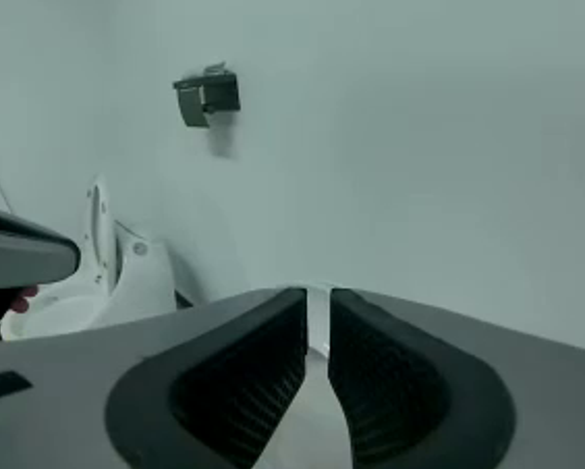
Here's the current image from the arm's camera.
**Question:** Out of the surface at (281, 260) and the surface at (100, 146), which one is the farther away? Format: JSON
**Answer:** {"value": "surface at (100, 146)"}

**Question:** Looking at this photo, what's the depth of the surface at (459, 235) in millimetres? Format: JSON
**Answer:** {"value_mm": 519}

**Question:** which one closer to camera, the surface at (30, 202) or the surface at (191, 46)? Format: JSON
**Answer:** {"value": "surface at (191, 46)"}

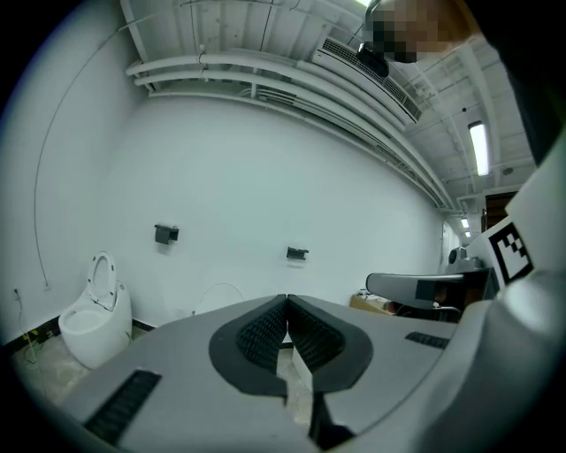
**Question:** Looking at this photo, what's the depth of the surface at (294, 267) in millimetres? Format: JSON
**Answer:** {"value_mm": 1212}

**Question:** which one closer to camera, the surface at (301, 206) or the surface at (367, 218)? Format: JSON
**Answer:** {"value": "surface at (301, 206)"}

